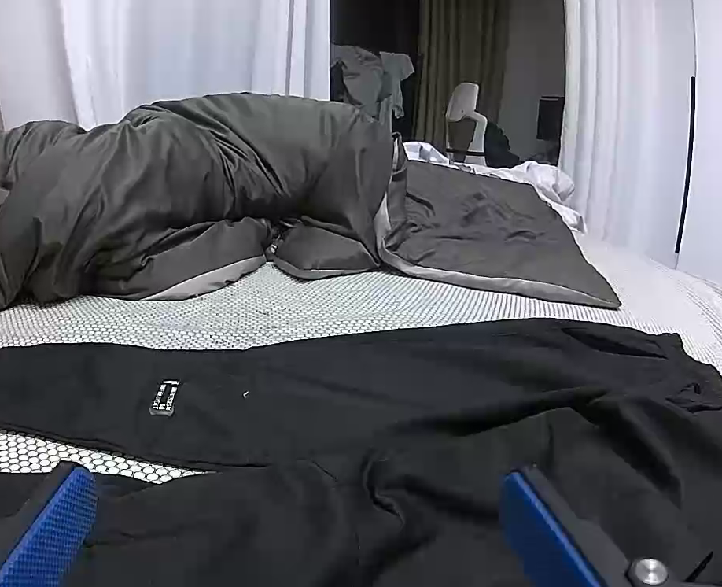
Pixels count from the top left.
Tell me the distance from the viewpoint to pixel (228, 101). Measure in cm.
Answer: 108.4 cm
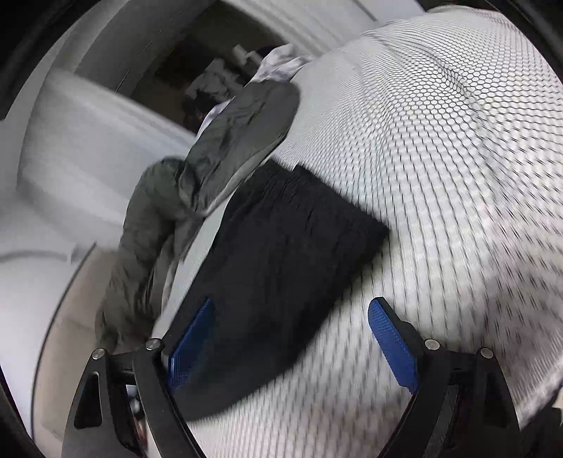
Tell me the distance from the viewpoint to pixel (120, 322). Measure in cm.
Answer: 76.7 cm
